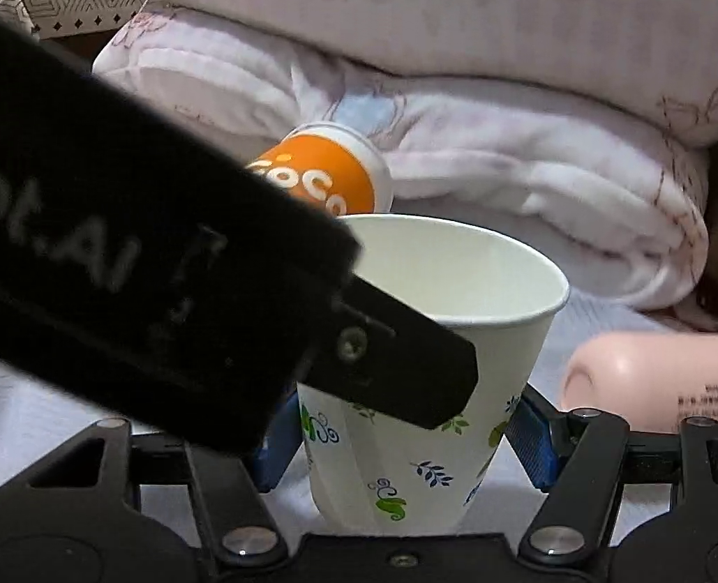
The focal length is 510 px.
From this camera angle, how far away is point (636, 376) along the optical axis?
0.184 meters

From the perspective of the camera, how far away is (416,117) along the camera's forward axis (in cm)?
37.1

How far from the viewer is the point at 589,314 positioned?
12.01 inches

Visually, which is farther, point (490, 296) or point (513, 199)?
point (513, 199)

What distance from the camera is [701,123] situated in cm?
30.6

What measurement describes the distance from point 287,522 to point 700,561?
14.7cm

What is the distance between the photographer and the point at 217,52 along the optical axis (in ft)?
1.396

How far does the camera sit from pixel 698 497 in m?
0.059

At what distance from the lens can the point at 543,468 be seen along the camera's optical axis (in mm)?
100

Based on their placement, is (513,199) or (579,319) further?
(513,199)

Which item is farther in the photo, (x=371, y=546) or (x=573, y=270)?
(x=573, y=270)

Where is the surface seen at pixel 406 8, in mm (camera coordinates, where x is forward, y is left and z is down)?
(338, -31, -206)

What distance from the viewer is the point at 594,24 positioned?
0.915ft

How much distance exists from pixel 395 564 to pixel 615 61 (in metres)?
0.341

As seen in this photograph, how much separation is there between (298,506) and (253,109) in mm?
352

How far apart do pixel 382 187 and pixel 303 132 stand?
0.060 m

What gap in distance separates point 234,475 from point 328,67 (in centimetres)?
41.4

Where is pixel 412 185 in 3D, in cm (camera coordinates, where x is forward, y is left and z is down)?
(37.2, -3.9, -7.7)

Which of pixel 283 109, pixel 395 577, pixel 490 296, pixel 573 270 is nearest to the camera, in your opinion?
pixel 395 577

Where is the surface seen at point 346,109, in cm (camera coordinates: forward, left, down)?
(40.0, 1.2, -14.5)

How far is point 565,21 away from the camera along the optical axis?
287mm

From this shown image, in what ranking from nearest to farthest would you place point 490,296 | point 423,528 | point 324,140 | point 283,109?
point 423,528 → point 490,296 → point 324,140 → point 283,109
